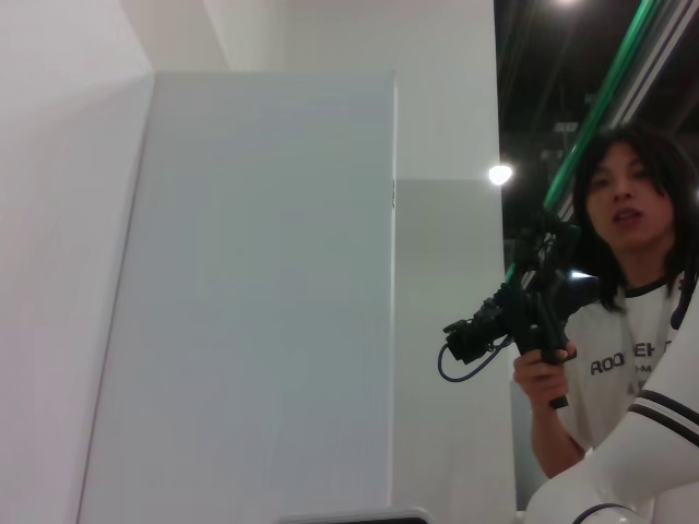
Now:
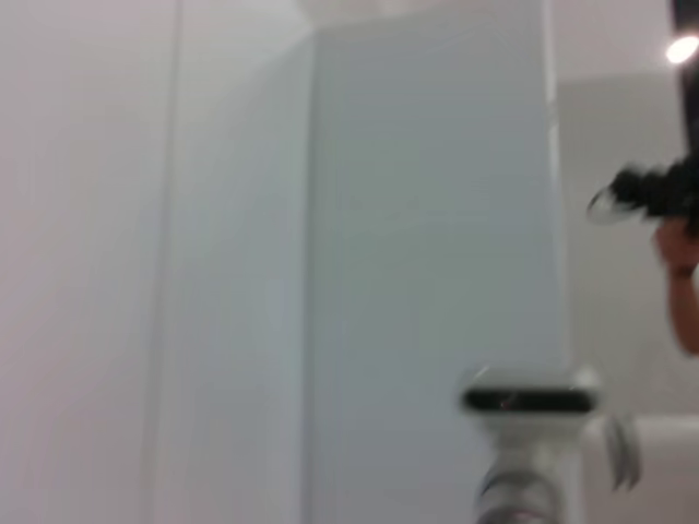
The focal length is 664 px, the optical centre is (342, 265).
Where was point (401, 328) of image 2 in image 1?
[219, 401]
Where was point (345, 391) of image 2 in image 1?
[143, 475]
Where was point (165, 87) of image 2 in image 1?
out of view
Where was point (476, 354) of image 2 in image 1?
[301, 435]
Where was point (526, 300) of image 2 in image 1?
[359, 378]
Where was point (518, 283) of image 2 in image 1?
[351, 358]
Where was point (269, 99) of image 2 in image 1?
[92, 127]
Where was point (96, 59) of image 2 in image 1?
out of view
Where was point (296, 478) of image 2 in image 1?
out of view
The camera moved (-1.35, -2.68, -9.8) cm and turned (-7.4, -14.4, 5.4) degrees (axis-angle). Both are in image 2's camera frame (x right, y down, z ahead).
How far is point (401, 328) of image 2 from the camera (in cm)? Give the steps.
Match in image 1: (219, 401)
Lens distortion: small
Without the rotation = (219, 401) rotated by (7.4, 14.4, -5.4) degrees = (397, 315)
Shift in y = 315 - 328 = -13 px
Pixels from centre = 315 - 265 = 50 px
Depth = (focal length * move down - pixels from centre * move ahead) / shift = (664 * (-2.68) - 50 * (-9.8)) / (-13) = (-1779.52 - (-490)) / (-13) = -1289.52 / (-13) = 99.2 cm
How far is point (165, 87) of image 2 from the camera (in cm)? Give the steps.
Match in image 1: out of view, so can't triangulate
Estimated depth ~ 77.1 cm
